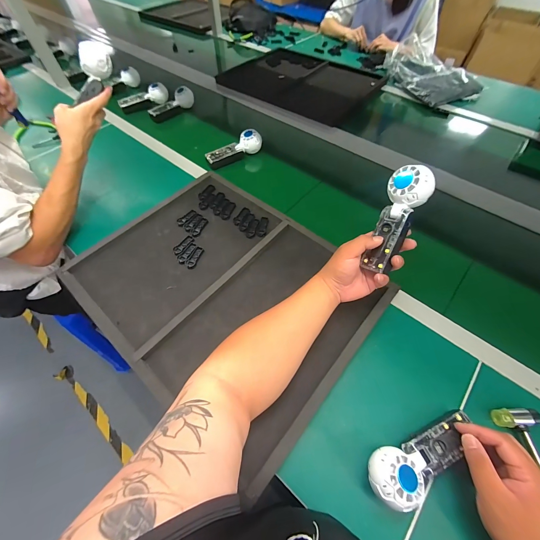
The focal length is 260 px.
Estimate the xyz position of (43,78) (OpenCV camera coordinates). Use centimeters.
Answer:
(-107.8, -91.2, 121.4)

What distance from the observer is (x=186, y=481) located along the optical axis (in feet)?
0.63

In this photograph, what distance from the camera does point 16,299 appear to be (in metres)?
0.65

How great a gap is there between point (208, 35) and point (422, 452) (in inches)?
77.06

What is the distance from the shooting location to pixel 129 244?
0.58 metres

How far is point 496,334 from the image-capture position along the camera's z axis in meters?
0.75

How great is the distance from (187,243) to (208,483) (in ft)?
1.51

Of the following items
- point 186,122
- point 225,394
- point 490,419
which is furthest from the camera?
point 186,122

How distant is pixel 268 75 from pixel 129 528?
1330 mm

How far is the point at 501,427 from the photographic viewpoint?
38.1 centimetres

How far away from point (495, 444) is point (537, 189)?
1.05 m

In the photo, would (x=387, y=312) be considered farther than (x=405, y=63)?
No

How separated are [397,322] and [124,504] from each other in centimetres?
45.4

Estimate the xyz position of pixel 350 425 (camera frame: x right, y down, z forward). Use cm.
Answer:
(12.4, 24.1, 39.5)

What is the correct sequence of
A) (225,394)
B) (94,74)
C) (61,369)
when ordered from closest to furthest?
(225,394)
(94,74)
(61,369)

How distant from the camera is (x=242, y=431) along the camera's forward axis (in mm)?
302

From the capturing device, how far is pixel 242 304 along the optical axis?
49.2cm

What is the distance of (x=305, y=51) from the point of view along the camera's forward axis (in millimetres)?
1248

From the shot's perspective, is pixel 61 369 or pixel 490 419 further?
pixel 61 369

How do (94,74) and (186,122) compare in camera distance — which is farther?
(186,122)

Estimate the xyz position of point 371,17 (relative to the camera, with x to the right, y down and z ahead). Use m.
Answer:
(0.503, -1.246, 1.259)

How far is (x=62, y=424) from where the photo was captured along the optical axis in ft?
3.26

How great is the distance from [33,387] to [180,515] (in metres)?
1.45
